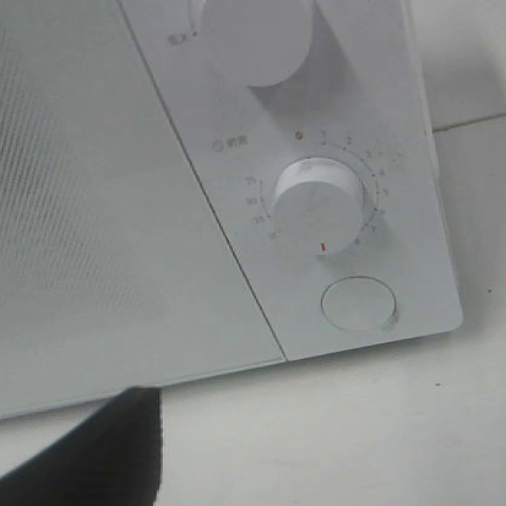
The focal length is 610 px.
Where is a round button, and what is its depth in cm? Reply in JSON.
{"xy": [357, 303], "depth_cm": 28.8}
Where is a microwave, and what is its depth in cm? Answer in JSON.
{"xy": [194, 192], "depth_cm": 25.4}
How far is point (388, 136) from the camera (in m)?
0.24
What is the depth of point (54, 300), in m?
0.29
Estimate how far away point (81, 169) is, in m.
0.25
